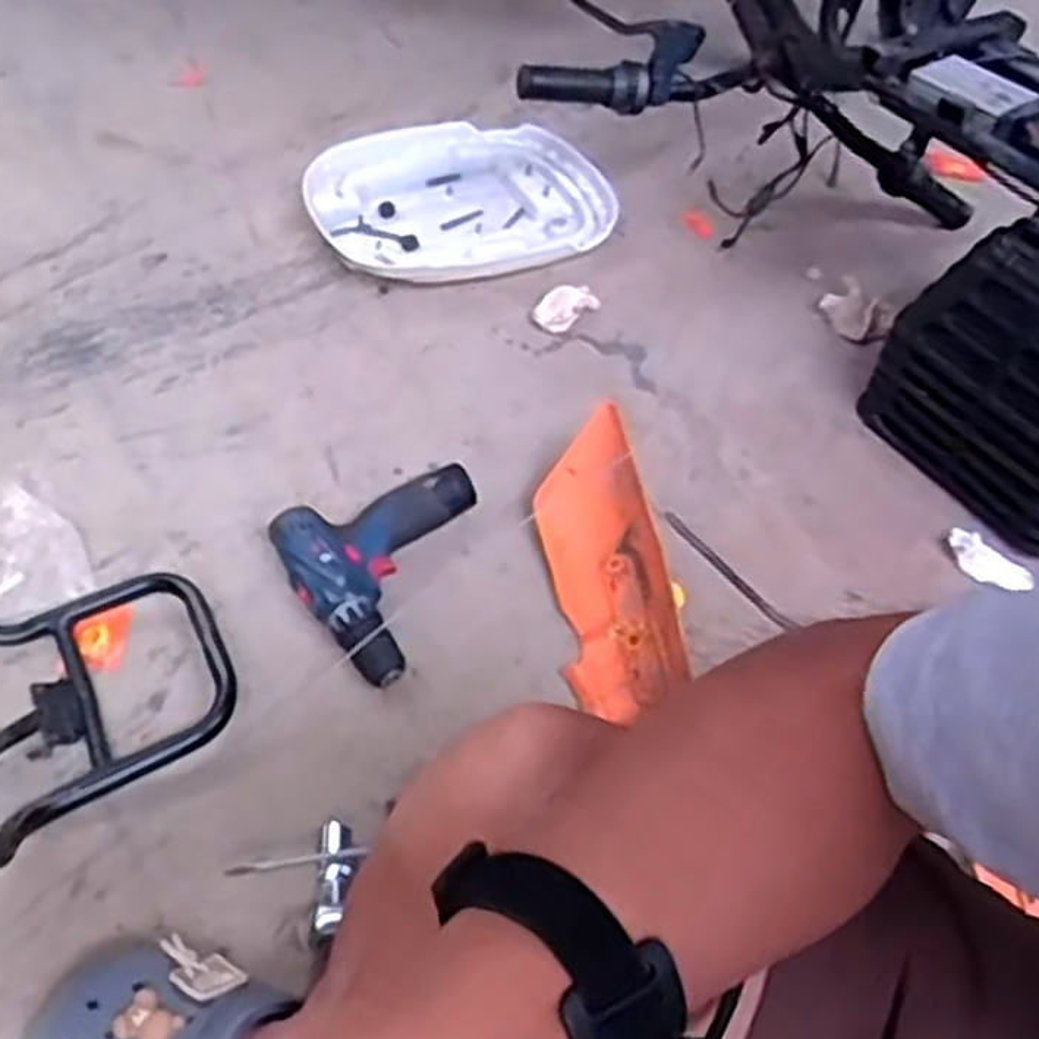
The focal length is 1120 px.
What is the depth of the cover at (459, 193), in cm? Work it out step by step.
Edges: (310, 221), (608, 181)
Actual span ≈ 37.2 cm
Span in the image = sqrt((608 - 310)^2 + (221 - 181)^2) = 301 px
Distance = focal length * actual span / span in the image = 1120 * 37.2 / 301 = 138.4 cm
